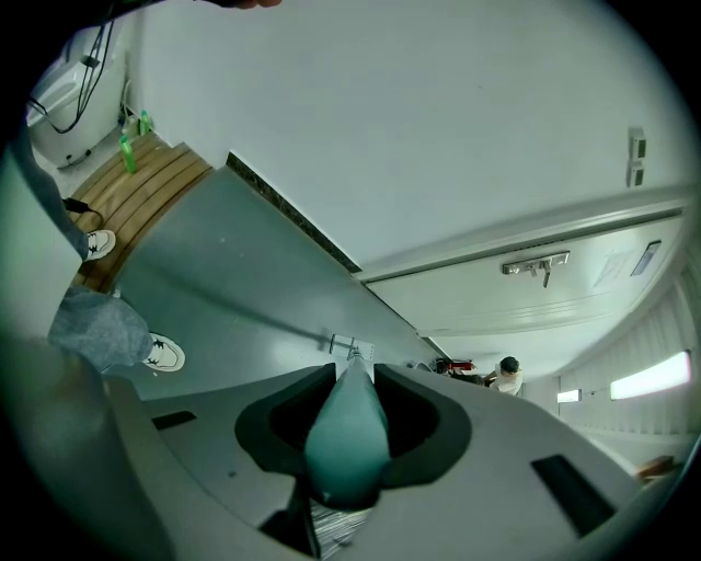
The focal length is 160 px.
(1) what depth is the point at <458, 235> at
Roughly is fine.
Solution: about 0.77 m
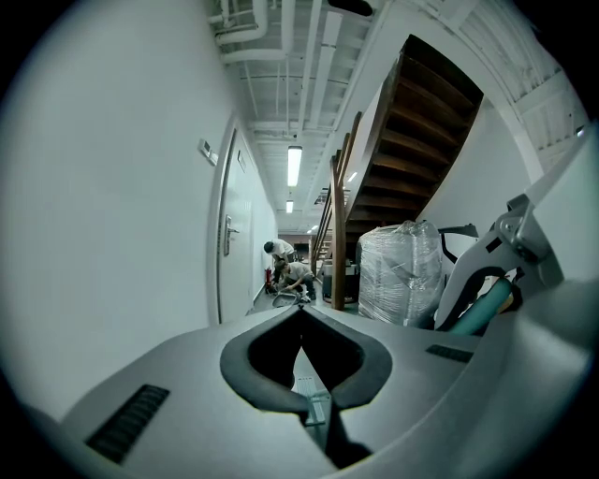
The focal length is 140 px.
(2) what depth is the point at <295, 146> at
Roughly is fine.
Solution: about 2.17 m
